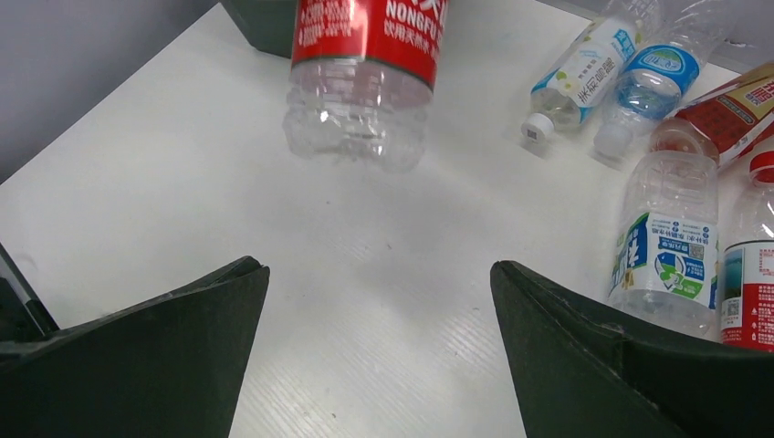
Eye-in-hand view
[request] If you compare how far the bottle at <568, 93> and the label are from the gripper's fingertips, which one is farther?
[reply] the bottle
[request] Please indicate whether the white cap at <538, 125> is to the left or right of the robot's gripper in the image.
[reply] right
[request] Advancing 470 millimetres: do the gripper fingertips pass the white cap at <538, 125>? (Y/N)
[reply] Y
